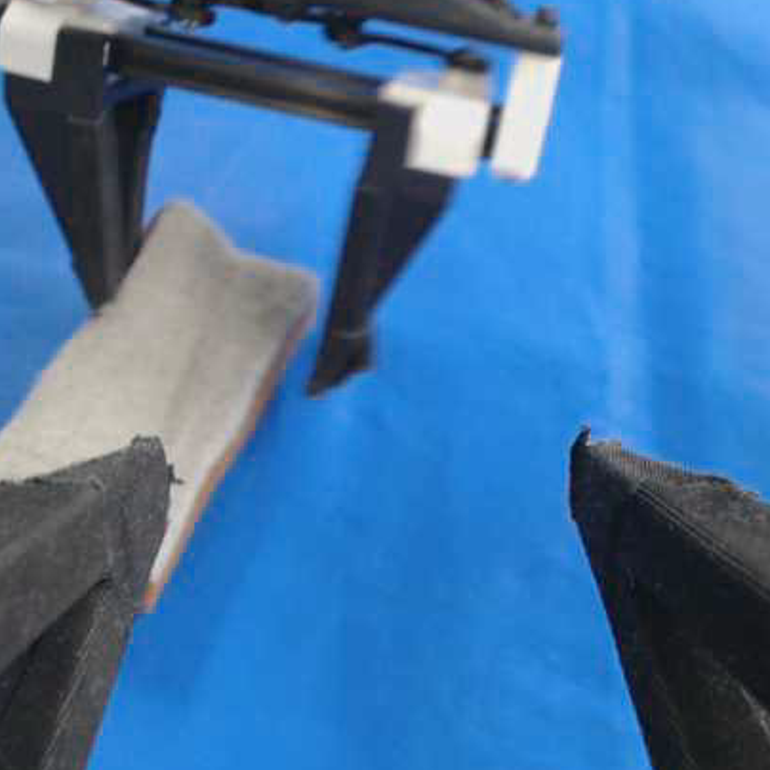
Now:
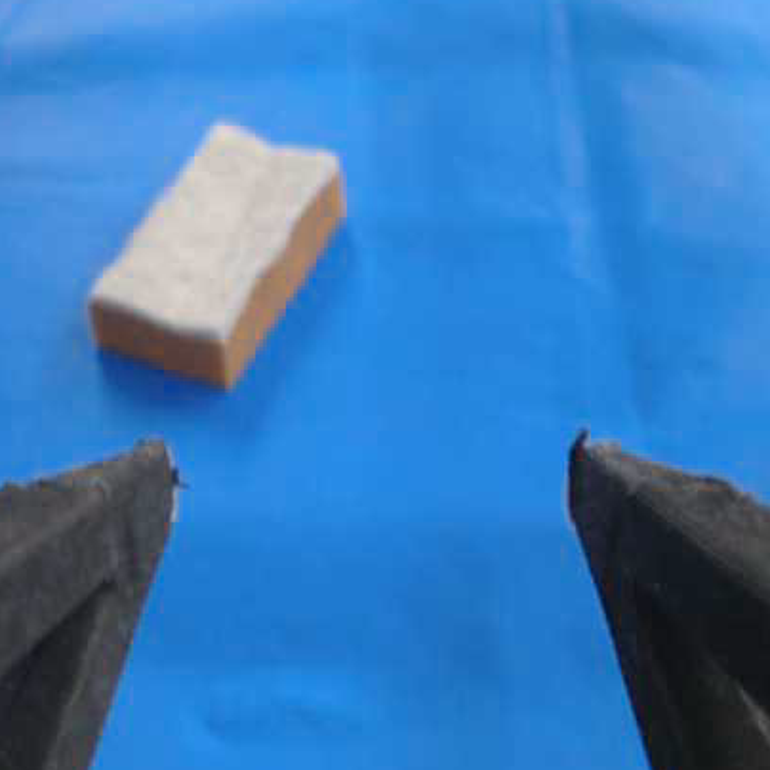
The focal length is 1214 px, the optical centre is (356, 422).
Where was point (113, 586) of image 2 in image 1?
on the gripper
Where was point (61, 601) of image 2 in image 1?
on the gripper
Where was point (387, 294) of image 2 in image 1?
[362, 464]
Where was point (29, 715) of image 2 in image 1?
on the gripper
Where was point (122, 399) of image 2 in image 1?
out of view
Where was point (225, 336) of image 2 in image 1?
hidden
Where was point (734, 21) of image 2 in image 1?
out of view
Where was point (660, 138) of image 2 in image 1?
[737, 233]
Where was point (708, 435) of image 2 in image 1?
hidden
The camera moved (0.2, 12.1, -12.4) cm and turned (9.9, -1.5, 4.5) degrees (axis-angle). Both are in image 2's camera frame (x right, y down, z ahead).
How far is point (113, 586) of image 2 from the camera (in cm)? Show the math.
In image 1: it moves with the camera, so can't triangulate
Depth ≈ 14.4 cm
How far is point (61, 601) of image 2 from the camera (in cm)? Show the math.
In image 1: it moves with the camera, so can't triangulate
Depth ≈ 12.5 cm
